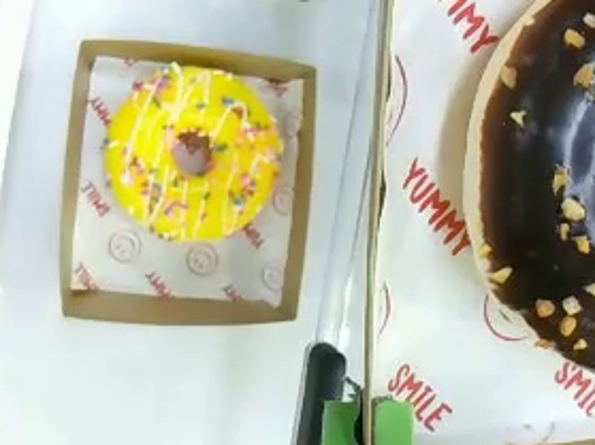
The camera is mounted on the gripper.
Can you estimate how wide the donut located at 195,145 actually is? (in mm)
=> 92
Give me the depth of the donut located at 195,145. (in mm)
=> 396
